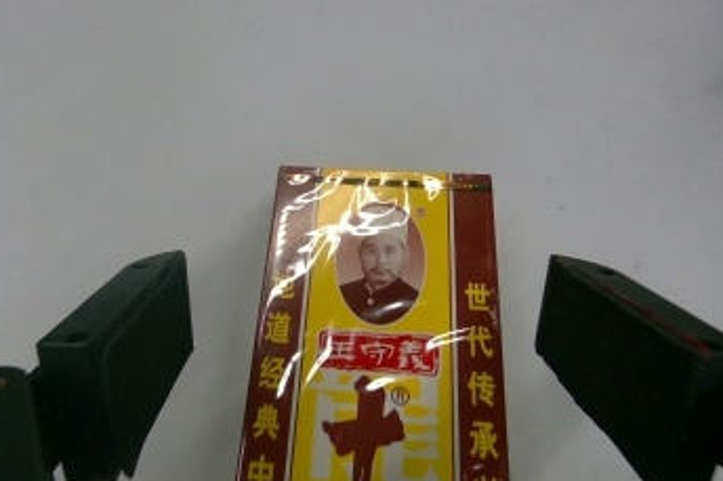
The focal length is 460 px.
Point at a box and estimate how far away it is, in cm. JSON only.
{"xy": [373, 425], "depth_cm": 10.1}
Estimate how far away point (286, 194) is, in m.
0.125
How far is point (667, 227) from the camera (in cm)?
14.0
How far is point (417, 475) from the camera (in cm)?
9.7
